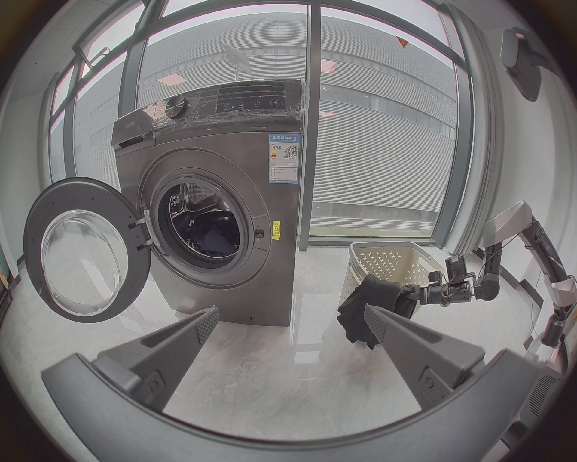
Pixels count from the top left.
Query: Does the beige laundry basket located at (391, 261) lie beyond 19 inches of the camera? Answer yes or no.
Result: yes
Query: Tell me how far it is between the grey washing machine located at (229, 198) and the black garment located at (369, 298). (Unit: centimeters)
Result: I'd say 47.7 centimeters.
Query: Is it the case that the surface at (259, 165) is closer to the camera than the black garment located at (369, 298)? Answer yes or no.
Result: yes
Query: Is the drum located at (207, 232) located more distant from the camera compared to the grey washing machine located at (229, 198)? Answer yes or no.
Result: yes
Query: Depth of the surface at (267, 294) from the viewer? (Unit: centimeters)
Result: Roughly 51.5 centimeters.
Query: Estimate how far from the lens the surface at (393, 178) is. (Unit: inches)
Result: About 42.8 inches.
